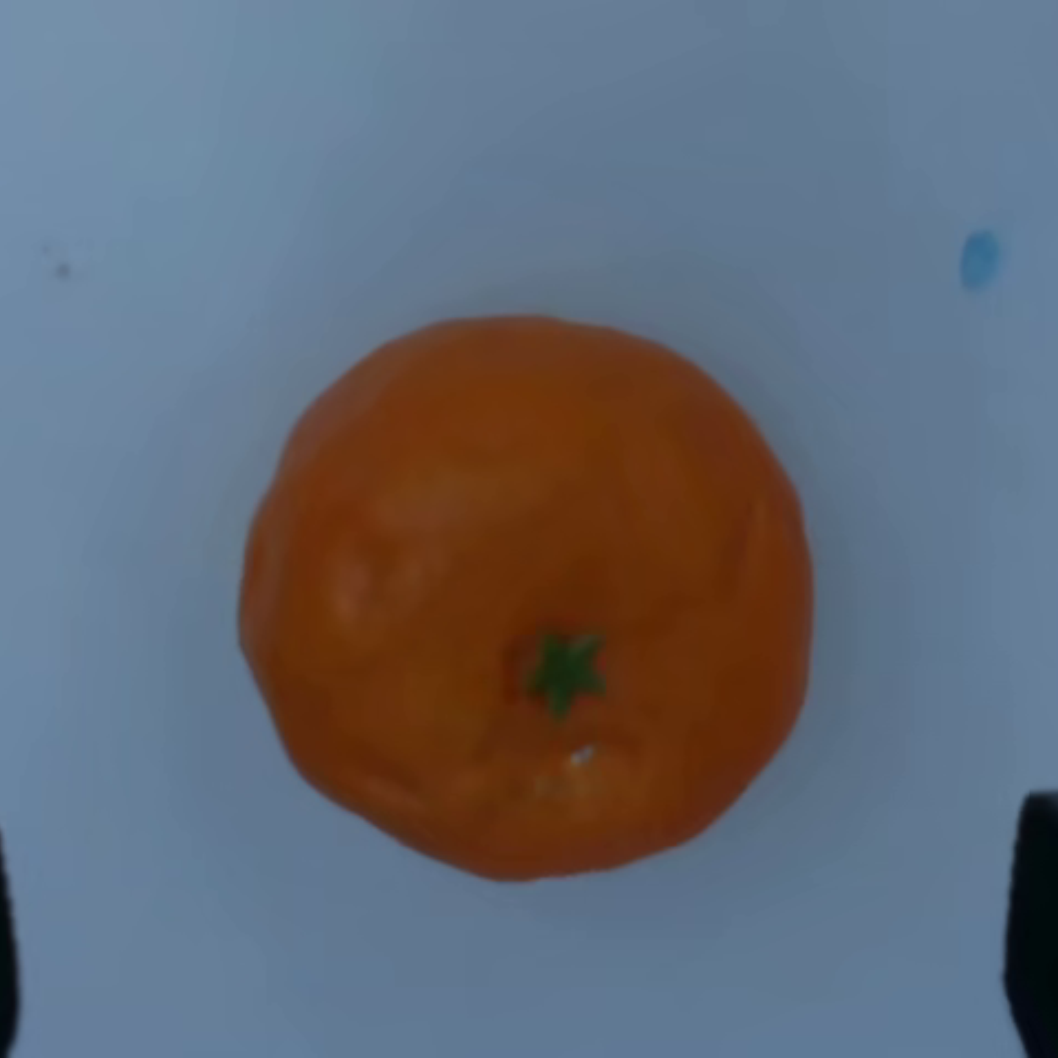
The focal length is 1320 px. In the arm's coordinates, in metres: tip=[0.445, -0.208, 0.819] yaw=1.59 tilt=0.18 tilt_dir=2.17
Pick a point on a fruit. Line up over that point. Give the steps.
Fruit: at (525, 594)
Going straight down, the gripper lands at: (449, 690)
Error right in the image ≈ 0.010 m
Error up in the image ≈ 0.011 m
Image right, in the arm's axes = (cos(yaw), sin(yaw)) = (cos(1.59), sin(1.59)) = (-0.019, 1.000)
Image up, in the arm's axes = (-sin(yaw), cos(yaw)) = (-1.000, -0.019)
Move = error right × image right + error up × image up = 0.010 × (-0.019, 1.000) + 0.011 × (-1.000, -0.019) = (-0.011, 0.010) m
New position = tip + move = (0.445, -0.208) + (-0.011, 0.010) = (0.434, -0.198) m
Length of the move = √((-0.011)² + 0.010²) = 0.015 m
Lined up to begin with (within 0.02 m)? 0.015 < 0.02, so yes
